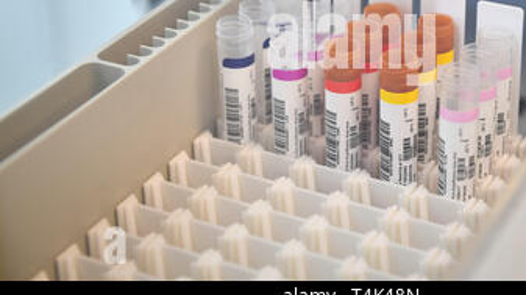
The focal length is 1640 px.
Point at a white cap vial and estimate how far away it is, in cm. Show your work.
Position in the image: (236, 77)
Endpoints: (234, 16), (239, 142)
Span in pixels = √((239 − 234)² + (142 − 16)²) = 126 px
Real span ≈ 4.9 cm
Distance = focal length × real span ÷ span in pixels = 1640 × 4.9 ÷ 126 = 63.8 cm
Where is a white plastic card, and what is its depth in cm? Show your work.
Position in the image: (517, 28)
Endpoints: (498, 3), (515, 133)
Span in pixels = √((515 − 498)² + (133 − 3)²) = 131 px
Real span ≈ 5.0 cm
Distance = focal length × real span ÷ span in pixels = 1640 × 5.0 ÷ 131 = 62.6 cm
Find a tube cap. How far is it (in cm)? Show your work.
Position in the image: (344, 56)
Endpoints: (342, 36), (344, 81)
Span in pixels = √((344 − 342)² + (81 − 36)²) = 45 px
Real span ≈ 1.7 cm
Distance = focal length × real span ÷ span in pixels = 1640 × 1.7 ÷ 45 = 62.0 cm
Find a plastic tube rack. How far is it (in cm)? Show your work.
Position in the image: (277, 223)
Endpoints: (64, 252), (479, 223)
Span in pixels = √((479 − 64)² + (252 − 223)²) = 416 px
Real span ≈ 14.9 cm
Distance = focal length × real span ÷ span in pixels = 1640 × 14.9 ÷ 416 = 58.7 cm
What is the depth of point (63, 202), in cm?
57.7
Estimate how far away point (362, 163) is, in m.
0.639
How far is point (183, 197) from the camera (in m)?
0.612
